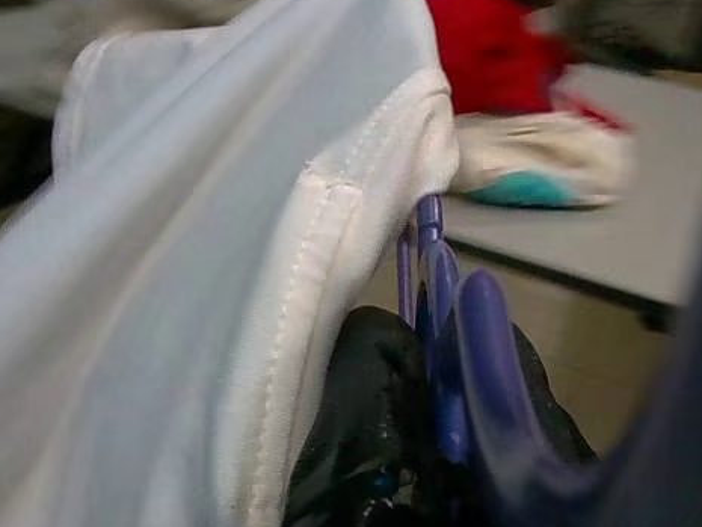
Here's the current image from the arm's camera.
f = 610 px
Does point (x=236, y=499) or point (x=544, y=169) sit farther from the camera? point (x=544, y=169)
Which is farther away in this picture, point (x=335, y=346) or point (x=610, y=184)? point (x=610, y=184)
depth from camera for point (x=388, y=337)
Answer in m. 0.078
